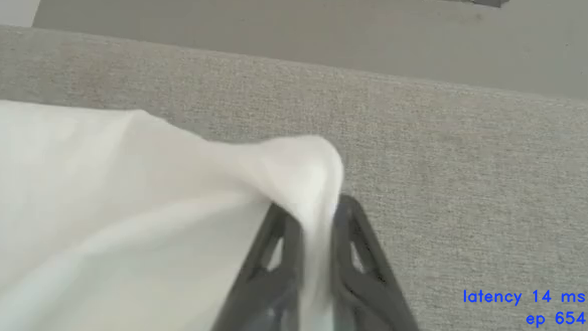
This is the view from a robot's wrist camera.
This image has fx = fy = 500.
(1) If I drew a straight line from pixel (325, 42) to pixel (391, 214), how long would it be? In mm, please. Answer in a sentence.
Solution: The actual distance between pixel (325, 42) and pixel (391, 214) is close to 502 millimeters.
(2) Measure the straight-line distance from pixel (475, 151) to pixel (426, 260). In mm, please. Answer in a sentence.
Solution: In the real scene, pixel (475, 151) and pixel (426, 260) are separated by 64 millimeters, point to point.
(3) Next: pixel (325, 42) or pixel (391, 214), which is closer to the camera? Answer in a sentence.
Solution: When pixel (325, 42) and pixel (391, 214) are compared by distance to the camera, the closer is pixel (391, 214).
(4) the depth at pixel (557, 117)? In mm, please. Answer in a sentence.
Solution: The camera sees pixel (557, 117) at a depth of 253 millimeters.
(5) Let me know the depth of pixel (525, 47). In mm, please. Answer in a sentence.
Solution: The distance from the camera to pixel (525, 47) is 716 millimeters.
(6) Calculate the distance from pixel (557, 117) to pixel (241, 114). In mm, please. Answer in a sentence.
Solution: The distance separating pixel (557, 117) and pixel (241, 114) is roughly 161 millimeters.
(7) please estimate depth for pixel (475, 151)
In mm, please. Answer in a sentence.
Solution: The camera depth at pixel (475, 151) is 238 millimeters.
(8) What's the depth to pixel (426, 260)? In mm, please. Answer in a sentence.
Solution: Judging by eye, pixel (426, 260) is 209 millimeters from the camera.
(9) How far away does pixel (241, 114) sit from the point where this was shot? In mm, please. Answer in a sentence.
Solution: Seen from the camera, pixel (241, 114) lies at a depth of 231 millimeters.
